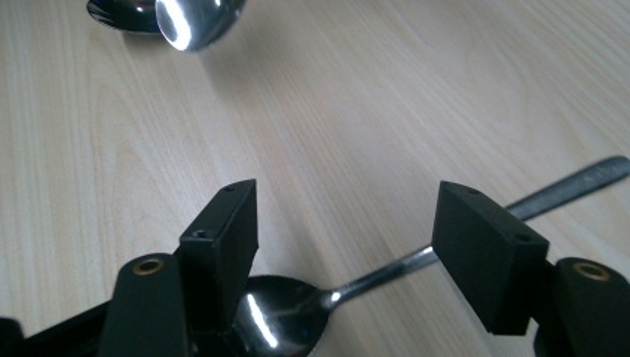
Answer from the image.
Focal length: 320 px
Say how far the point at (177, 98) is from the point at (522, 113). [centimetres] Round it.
16 centimetres

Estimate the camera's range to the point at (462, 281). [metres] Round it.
0.08 metres

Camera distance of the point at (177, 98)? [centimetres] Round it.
16 centimetres

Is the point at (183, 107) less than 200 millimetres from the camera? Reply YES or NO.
YES

